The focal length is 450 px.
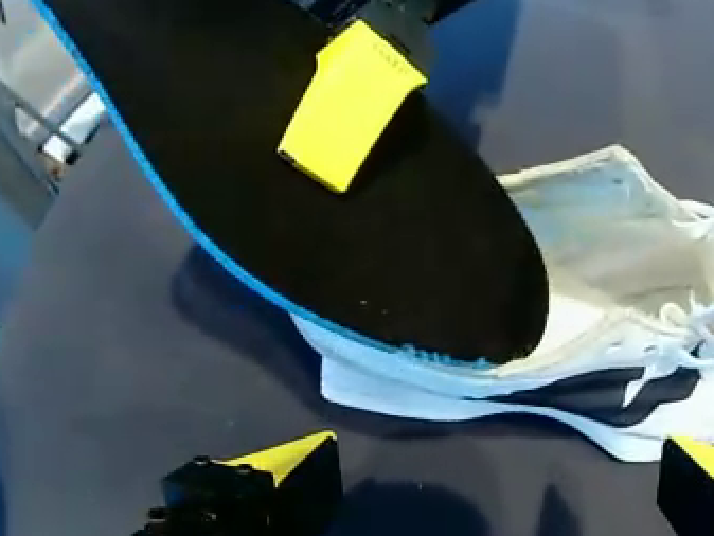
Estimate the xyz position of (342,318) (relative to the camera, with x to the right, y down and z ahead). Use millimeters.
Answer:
(-4, 12, 109)

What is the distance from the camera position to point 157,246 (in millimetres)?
289

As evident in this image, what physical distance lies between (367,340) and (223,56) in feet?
0.268

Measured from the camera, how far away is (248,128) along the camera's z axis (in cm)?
10.4

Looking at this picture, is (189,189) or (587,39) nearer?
(189,189)

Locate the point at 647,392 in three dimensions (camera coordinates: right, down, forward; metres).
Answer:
(0.112, 0.051, 0.145)

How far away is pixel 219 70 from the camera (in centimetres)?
10.1

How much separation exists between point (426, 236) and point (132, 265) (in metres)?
0.237

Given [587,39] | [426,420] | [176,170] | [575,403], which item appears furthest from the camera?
[587,39]

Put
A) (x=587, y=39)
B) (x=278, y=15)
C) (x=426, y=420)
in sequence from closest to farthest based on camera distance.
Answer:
(x=278, y=15) → (x=426, y=420) → (x=587, y=39)

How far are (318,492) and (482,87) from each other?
304 millimetres

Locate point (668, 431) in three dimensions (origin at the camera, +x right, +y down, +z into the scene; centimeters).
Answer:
(13.7, 7.7, 15.7)

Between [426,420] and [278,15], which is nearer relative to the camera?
[278,15]

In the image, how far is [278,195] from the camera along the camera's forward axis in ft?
0.349

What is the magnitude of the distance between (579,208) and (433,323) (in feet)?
0.244

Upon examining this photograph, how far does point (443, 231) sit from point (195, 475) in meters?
0.099

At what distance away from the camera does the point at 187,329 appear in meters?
0.257

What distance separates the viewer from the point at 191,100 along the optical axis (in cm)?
9.7

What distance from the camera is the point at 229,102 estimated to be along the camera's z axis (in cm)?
10.2

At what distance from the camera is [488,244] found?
14.9 centimetres

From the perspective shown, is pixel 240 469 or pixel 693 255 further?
pixel 693 255

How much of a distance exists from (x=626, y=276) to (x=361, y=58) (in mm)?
136

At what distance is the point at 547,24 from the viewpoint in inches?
13.76
